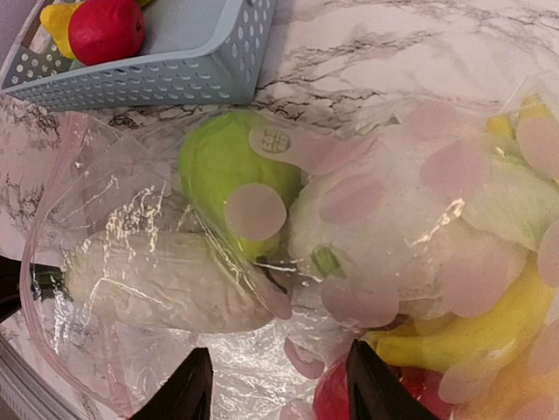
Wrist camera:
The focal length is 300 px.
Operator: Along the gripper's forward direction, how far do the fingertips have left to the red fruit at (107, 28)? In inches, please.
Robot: 7.6
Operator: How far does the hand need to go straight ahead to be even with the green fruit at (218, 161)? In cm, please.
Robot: 7.1
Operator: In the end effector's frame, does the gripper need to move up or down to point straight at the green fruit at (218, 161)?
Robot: up
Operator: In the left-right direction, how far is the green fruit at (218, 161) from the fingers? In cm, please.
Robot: 2.7 to the left
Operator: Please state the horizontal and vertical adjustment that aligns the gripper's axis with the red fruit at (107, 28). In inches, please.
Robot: 5.8 to the left / 5.4 up
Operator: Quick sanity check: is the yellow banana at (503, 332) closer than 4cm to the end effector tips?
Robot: Nope
